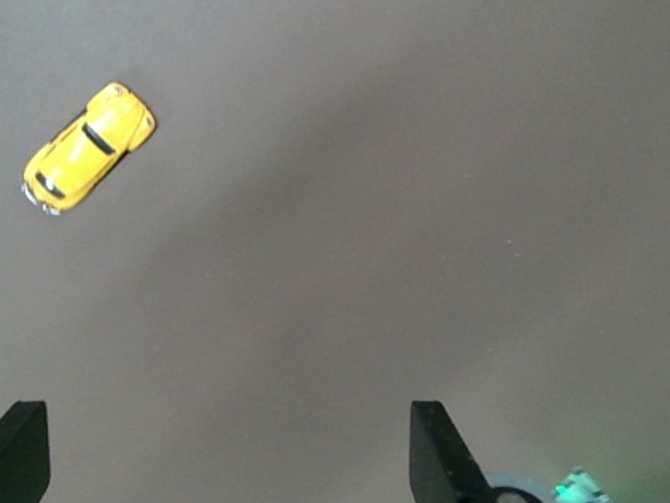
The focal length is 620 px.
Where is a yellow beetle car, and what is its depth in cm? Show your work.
Location: (113, 126)
Edge pixels: (33, 203), (139, 100)
Span in the image = √((139 − 33)² + (203 − 100)²) = 148 px
Real span ≈ 11.3 cm
Distance from the camera = focal length × real span ÷ span in the image = 620 × 11.3 ÷ 148 = 47.3 cm
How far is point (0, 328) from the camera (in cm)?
49.5
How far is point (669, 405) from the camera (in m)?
0.600
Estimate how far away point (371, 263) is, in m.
0.522
